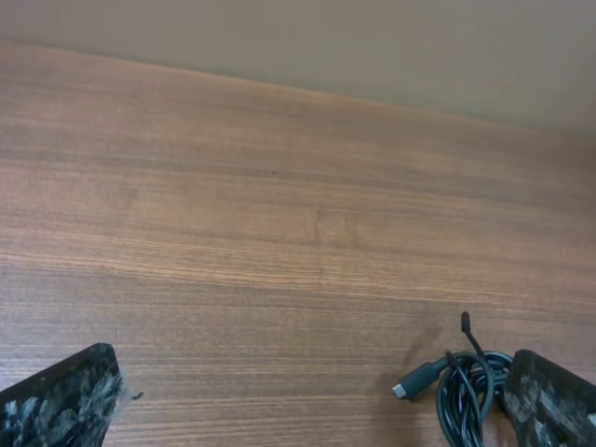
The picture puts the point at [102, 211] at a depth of 34 centimeters.
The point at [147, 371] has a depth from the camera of 24 centimeters.
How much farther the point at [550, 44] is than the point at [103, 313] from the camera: 31 centimeters.
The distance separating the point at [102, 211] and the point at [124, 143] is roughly 10 centimeters.
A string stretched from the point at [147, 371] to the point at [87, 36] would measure 50 centimeters.
